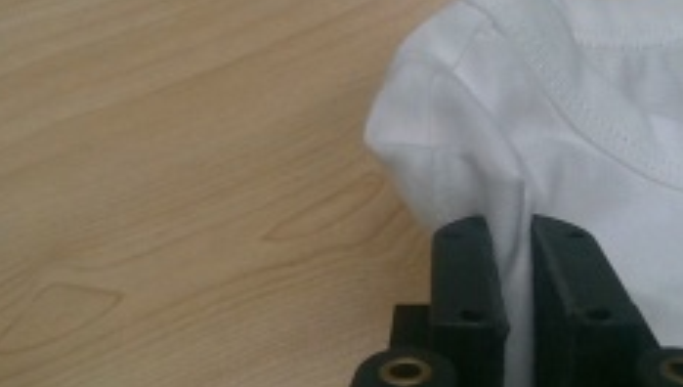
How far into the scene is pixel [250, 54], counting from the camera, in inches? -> Roughly 8.3 in.
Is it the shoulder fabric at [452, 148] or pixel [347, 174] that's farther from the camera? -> Pixel [347, 174] is farther.
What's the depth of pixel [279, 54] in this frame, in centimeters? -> 21.0 cm or so.
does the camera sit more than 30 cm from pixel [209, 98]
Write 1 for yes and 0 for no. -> 0
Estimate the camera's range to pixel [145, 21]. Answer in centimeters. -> 22.3 cm or so.
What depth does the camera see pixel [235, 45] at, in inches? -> I'd estimate 8.4 in.
